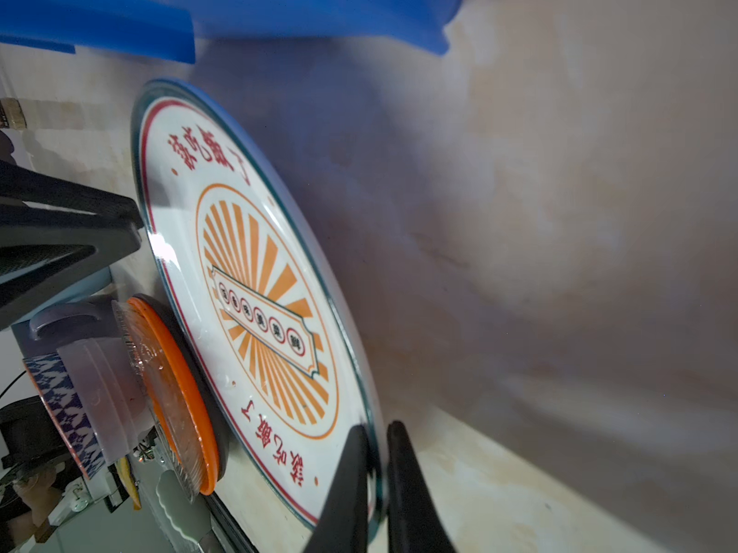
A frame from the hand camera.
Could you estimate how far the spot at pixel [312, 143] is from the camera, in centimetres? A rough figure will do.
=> 10 cm
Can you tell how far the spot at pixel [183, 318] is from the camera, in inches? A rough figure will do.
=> 8 in
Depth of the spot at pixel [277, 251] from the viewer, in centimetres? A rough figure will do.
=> 11 cm
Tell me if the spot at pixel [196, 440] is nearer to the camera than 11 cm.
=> No
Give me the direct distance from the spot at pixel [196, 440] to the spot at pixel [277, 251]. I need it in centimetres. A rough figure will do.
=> 17 cm
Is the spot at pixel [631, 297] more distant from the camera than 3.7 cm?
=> Yes
